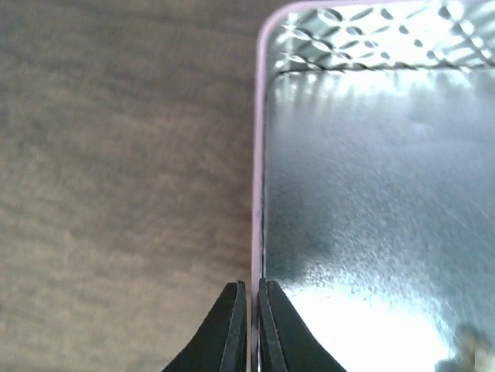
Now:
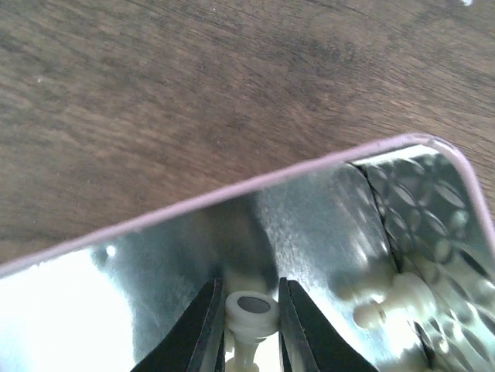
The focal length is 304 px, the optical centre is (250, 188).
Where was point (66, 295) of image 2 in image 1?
out of view
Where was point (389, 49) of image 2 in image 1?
out of view
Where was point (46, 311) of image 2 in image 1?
out of view
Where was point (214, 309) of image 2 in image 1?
on the gripper
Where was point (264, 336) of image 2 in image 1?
out of view
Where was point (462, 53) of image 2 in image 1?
out of view
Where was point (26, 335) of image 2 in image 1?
out of view
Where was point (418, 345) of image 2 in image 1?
out of view
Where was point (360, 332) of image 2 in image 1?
out of view
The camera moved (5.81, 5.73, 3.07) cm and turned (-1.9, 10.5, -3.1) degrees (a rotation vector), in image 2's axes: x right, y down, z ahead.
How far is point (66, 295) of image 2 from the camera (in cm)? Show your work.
Same point in image 1: out of view, so can't triangulate
Depth ≈ 9.9 cm
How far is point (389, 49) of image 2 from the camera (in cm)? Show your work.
Same point in image 1: out of view, so can't triangulate
Depth ≈ 11.6 cm
